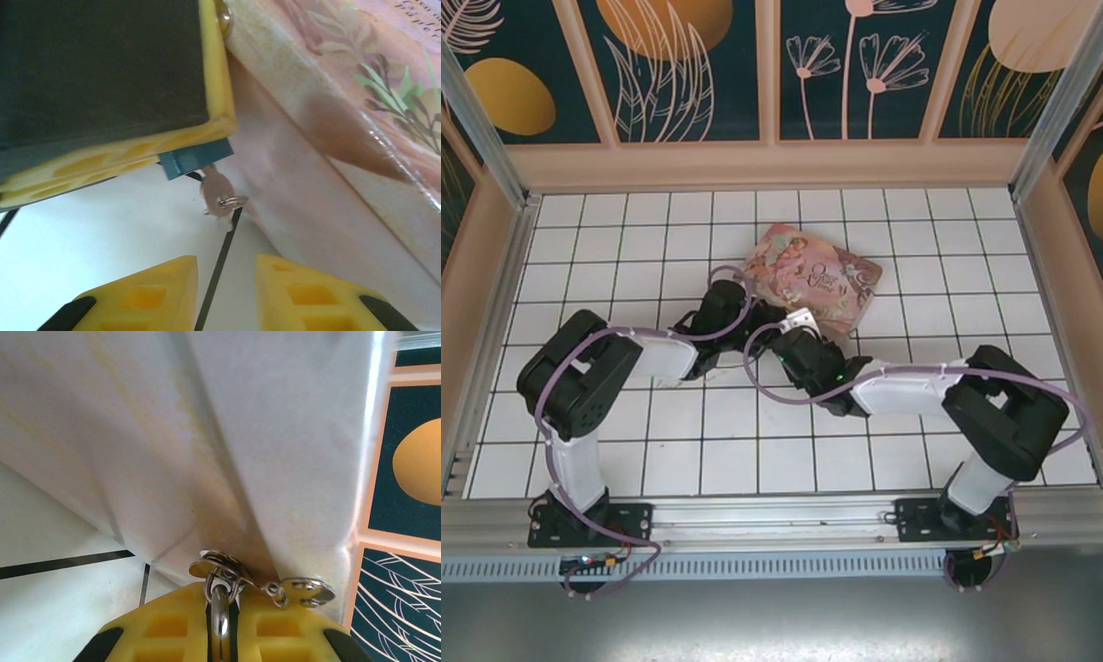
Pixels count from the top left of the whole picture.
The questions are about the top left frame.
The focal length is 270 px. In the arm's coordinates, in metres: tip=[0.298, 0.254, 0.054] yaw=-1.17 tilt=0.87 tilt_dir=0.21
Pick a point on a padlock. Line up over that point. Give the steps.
Padlock: pixel (196, 159)
Where the gripper would land: (206, 272)
Error right in the image ≈ -0.014 m
Error up in the image ≈ 0.029 m
Image right, in the arm's axes = (cos(yaw), sin(yaw)) = (cos(-1.17), sin(-1.17)) = (0.390, -0.921)
Image up, in the arm's axes = (-sin(yaw), cos(yaw)) = (0.921, 0.390)
Move = error right × image right + error up × image up = -0.014 × (0.390, -0.921) + 0.029 × (0.921, 0.390) = (0.021, 0.024) m
New position = tip + move = (0.298, 0.254) + (0.021, 0.024) = (0.319, 0.278) m
Length of the move = √(0.021² + 0.024²) = 0.032 m
Lined up to begin with (within 0.02 m)? 0.032 ≥ 0.02, so no
